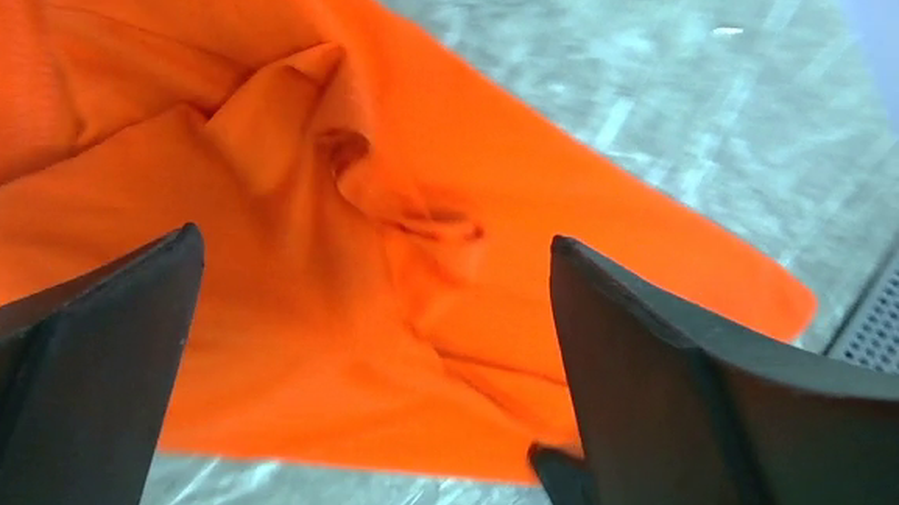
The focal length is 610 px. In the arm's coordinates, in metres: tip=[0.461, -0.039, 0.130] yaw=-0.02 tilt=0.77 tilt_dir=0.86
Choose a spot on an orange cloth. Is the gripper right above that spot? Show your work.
Orange cloth: at (173, 67)
Spot straight below the gripper: (244, 147)
Offset right in the picture ~ -0.023 m
Offset up in the picture ~ 0.033 m
Picture right, in the arm's axes = (cos(yaw), sin(yaw)) = (cos(-0.02), sin(-0.02)) = (1.000, -0.020)
Picture up, in the arm's axes = (-sin(yaw), cos(yaw)) = (0.020, 1.000)
Move = offset right * picture right + offset up * picture up = -0.023 * (1.000, -0.020) + 0.033 * (0.020, 1.000) = (-0.022, 0.033) m
Target = tip + move = (0.461, -0.039) + (-0.022, 0.033) = (0.439, -0.006) m
Length of the move = sqrt((-0.022)**2 + 0.033**2) = 0.040 m
Lined up (within 0.02 m)? 0.040 >= 0.02, so no
